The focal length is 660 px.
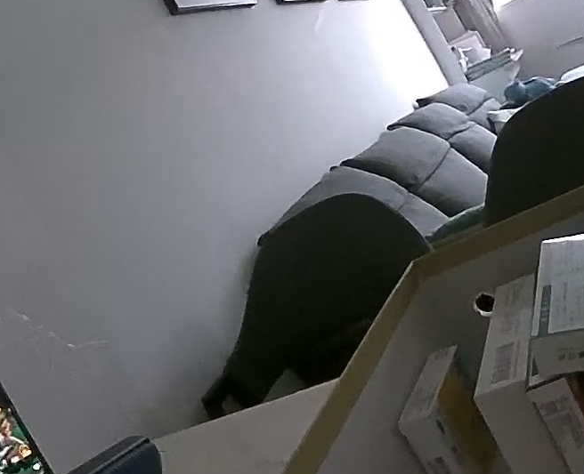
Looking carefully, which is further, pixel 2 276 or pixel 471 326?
pixel 2 276

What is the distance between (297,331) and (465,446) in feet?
3.308

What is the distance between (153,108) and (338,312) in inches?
25.00

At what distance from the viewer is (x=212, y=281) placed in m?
1.435

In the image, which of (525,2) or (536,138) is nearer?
(536,138)

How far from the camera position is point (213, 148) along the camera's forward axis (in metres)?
1.631

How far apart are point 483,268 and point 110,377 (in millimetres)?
841

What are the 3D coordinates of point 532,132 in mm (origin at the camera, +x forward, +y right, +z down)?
(1086, 410, -186)

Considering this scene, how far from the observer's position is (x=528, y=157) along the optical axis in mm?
1089

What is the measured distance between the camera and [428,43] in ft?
12.405

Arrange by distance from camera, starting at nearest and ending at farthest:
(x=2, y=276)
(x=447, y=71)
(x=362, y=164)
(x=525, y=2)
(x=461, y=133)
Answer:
(x=2, y=276)
(x=362, y=164)
(x=461, y=133)
(x=447, y=71)
(x=525, y=2)

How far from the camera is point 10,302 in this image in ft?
3.301

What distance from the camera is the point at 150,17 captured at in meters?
1.628

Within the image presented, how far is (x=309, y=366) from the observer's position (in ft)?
4.772

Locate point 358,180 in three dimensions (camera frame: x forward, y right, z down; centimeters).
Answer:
(189.9, 18.8, -16.1)

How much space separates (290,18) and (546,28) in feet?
9.054

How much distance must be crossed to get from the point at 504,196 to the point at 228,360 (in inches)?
24.70

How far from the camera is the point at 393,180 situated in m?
2.047

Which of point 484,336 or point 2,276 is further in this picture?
point 2,276

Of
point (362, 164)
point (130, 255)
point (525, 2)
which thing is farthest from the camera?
point (525, 2)

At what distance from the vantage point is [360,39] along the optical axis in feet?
9.393

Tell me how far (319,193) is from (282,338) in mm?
576

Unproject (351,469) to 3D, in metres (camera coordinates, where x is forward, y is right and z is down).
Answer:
(0.305, 0.027, 0.111)
